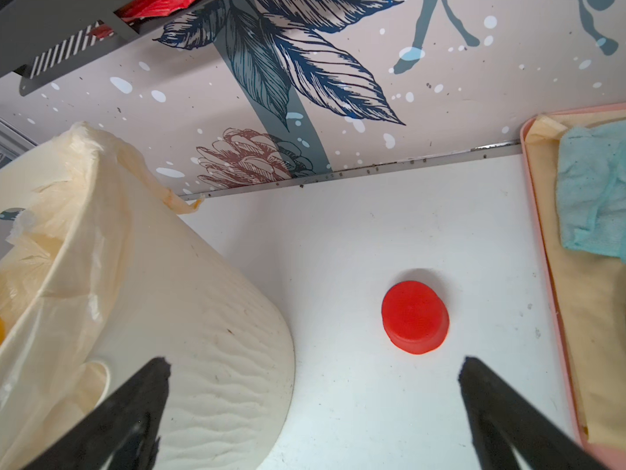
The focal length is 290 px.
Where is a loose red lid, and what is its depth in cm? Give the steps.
Location: (414, 317)
Opposite edges: (384, 330), (444, 303)
Span in the image = √((444 − 384)² + (330 − 303)²) = 66 px
Physical span ≈ 6.9 cm
Distance = focal length × physical span ÷ span in the image = 290 × 6.9 ÷ 66 = 30.3 cm
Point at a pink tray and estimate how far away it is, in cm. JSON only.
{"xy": [544, 262], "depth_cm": 31.2}
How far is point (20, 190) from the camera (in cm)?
28.4
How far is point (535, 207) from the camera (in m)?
0.347
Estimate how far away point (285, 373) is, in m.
0.340
